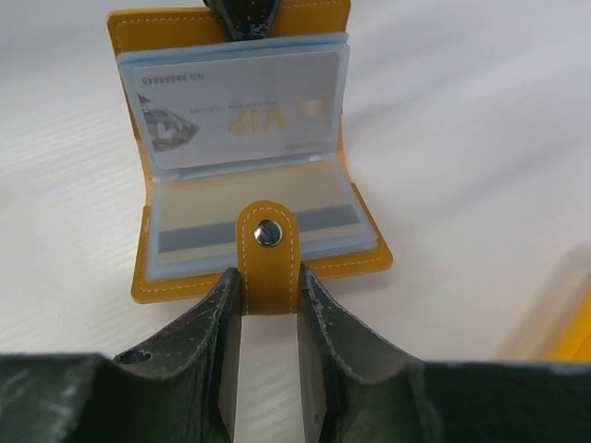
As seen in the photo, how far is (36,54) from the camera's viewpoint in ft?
0.82

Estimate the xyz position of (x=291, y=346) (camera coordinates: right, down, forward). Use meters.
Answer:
(-0.002, 0.052, 0.173)

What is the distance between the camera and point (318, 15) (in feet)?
0.56

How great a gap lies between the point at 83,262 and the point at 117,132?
7.7cm

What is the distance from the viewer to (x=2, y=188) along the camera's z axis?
0.20 meters

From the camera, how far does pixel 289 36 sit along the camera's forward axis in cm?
16.5

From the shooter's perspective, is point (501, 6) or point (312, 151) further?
point (501, 6)

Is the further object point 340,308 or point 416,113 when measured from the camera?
point 416,113

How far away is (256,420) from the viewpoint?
15.9 centimetres

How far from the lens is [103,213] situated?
19.9cm

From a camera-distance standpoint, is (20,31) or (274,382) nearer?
(274,382)

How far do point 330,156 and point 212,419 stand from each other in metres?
0.15

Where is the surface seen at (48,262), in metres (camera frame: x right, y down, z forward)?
(-0.114, 0.019, 0.186)

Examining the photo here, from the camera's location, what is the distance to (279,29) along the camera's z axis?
0.549 ft

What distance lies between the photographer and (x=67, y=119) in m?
0.23

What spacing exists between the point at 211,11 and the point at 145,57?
31 mm

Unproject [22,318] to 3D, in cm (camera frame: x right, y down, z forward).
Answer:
(-11.8, 4.2, 17.3)

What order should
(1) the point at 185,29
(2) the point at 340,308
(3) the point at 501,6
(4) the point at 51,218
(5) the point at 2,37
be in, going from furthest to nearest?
1. (3) the point at 501,6
2. (5) the point at 2,37
3. (4) the point at 51,218
4. (1) the point at 185,29
5. (2) the point at 340,308

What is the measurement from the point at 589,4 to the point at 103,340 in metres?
0.38

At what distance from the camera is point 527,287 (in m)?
0.19

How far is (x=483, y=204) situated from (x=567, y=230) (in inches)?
1.63

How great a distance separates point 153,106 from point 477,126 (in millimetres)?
178

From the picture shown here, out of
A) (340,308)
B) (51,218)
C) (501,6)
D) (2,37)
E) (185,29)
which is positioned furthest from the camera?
(501,6)
